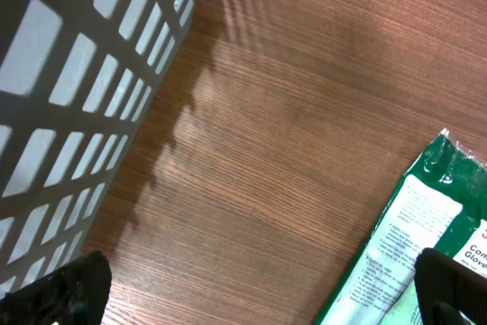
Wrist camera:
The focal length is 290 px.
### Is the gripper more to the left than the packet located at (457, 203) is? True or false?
True

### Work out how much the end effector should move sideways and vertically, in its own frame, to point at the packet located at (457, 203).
16.4cm to the right, 6.6cm down

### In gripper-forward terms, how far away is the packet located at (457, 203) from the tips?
About 13.5cm

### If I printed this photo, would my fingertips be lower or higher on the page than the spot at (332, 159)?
Lower

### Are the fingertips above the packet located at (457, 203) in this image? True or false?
False

